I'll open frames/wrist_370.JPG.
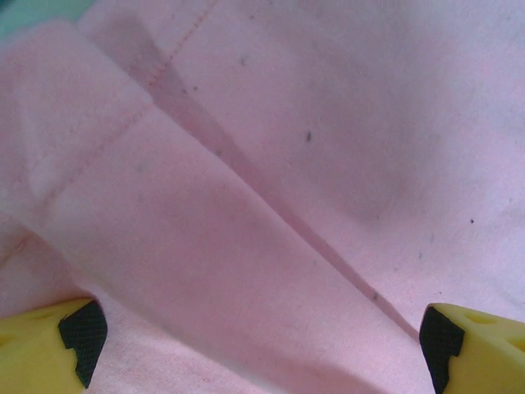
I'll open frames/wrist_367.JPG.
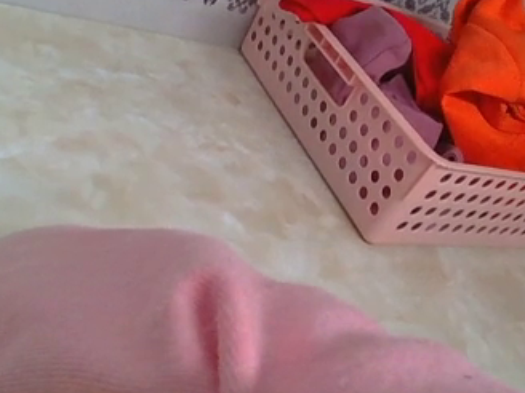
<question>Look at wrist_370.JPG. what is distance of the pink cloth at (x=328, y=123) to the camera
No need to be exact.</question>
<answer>The depth is 11 cm.</answer>
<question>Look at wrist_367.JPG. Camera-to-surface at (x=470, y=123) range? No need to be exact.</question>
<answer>Approximately 44 cm.</answer>
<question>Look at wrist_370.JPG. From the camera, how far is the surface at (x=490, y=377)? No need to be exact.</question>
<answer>The depth is 7 cm.</answer>
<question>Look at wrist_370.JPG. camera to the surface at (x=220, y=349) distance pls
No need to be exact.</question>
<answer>11 cm from the camera.</answer>
